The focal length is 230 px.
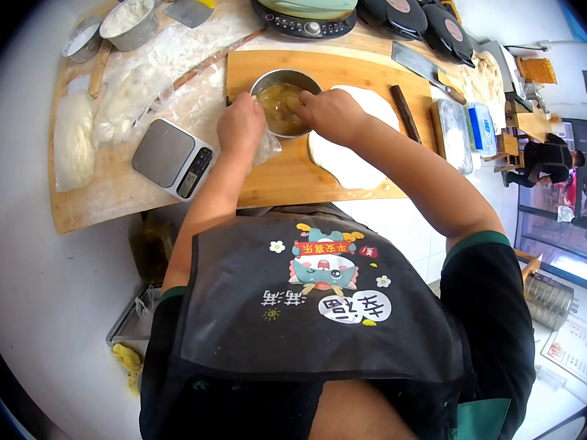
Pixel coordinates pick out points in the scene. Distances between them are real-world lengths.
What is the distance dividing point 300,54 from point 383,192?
0.419 metres

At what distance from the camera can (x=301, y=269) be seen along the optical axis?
0.816ft

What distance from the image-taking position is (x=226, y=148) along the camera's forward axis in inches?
13.60

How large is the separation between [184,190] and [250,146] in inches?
7.80

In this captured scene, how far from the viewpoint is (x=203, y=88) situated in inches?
16.74

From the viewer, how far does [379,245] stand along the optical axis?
27.2 centimetres

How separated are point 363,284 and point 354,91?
475mm

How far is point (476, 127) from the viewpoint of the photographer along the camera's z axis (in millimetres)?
551

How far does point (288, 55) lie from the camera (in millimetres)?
447

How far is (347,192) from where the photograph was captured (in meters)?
0.531

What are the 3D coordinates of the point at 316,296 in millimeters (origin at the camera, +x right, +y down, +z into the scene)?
(22, 74, 208)

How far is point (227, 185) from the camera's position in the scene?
0.325 m

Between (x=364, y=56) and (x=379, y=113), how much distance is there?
19.0 cm

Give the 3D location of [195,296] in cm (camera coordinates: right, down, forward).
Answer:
(-9.3, 7.1, 18.9)

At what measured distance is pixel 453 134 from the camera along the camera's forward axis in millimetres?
536

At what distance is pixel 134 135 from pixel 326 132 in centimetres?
41.9

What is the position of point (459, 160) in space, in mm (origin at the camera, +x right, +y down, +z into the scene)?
(524, -198, 558)
